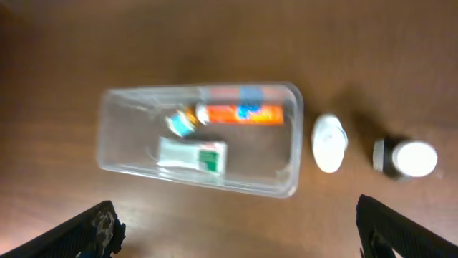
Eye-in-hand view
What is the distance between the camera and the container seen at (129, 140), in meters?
Approximately 0.487 m.
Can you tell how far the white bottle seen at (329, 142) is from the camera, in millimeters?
232 mm.
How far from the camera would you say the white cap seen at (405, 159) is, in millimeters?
It's roughly 212 mm from the lens.
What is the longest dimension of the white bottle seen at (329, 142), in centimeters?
It's about 6.6 cm long.
